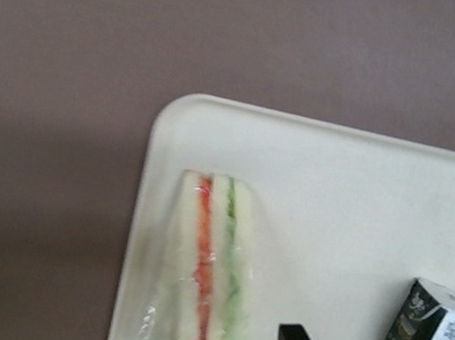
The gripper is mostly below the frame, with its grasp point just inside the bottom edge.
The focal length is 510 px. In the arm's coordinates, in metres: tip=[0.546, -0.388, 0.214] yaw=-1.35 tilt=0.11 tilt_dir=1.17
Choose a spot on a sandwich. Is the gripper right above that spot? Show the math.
Sandwich: at (211, 288)
Spot straight below the gripper: (197, 207)
Offset right in the image ≈ 0.010 m
Offset up in the image ≈ -0.057 m
Image right, in the arm's axes = (cos(yaw), sin(yaw)) = (cos(-1.35), sin(-1.35)) = (0.219, -0.976)
Image up, in the arm's axes = (-sin(yaw), cos(yaw)) = (0.976, 0.219)
Move = offset right · image right + offset up · image up = 0.010 · (0.219, -0.976) + (-0.057) · (0.976, 0.219) = (-0.053, -0.022) m
Target = tip + move = (0.546, -0.388) + (-0.053, -0.022) = (0.493, -0.410) m
Length of the move = √((-0.053)² + (-0.022)²) = 0.057 m
Lined up (within 0.02 m)? 0.057 ≥ 0.02, so no
